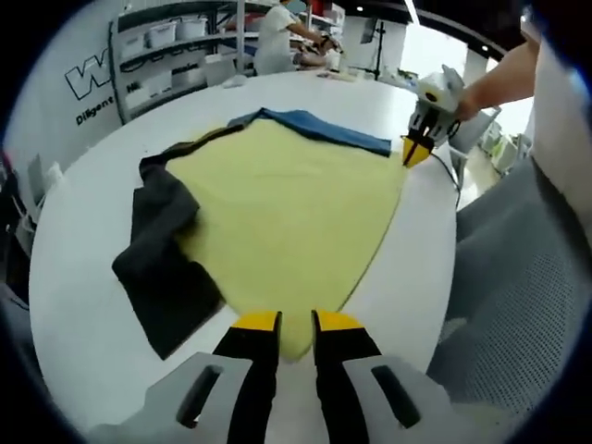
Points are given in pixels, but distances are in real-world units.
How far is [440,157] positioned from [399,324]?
416 millimetres

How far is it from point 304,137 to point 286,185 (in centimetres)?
15.3

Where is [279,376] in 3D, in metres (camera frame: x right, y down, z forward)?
(-0.015, 0.114, 0.112)

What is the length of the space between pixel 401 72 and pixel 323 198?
4062mm

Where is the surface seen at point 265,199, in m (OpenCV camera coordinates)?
(-0.041, -0.027, 0.231)

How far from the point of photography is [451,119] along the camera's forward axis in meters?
0.23

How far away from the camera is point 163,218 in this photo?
0.18 metres

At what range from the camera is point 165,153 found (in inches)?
10.97

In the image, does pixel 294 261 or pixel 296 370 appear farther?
pixel 294 261

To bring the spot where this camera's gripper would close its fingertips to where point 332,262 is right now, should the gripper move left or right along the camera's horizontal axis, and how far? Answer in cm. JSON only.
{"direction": "right", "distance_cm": 3.3}

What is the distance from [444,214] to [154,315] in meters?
0.38

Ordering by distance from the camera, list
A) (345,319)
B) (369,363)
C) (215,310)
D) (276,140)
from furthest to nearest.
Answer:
(276,140)
(215,310)
(345,319)
(369,363)

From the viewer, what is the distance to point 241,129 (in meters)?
0.36

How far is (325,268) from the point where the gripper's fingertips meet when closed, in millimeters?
57

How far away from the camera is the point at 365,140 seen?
0.35m

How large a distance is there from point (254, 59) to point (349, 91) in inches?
34.80

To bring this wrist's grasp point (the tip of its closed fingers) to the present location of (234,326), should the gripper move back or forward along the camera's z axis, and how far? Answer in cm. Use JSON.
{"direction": "back", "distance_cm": 4.3}

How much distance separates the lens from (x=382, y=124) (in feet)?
1.48

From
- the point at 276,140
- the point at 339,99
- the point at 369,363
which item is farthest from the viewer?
the point at 339,99

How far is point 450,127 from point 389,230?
9.49 inches

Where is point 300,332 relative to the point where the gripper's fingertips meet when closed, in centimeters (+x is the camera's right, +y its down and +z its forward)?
(0.3, 3.6, 1.2)

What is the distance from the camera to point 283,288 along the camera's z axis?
0.528ft

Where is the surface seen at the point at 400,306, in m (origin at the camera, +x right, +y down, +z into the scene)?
(0.092, 0.078, 0.152)

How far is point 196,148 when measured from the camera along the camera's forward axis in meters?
0.31

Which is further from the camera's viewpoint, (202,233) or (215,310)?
(202,233)

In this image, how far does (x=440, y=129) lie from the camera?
249mm
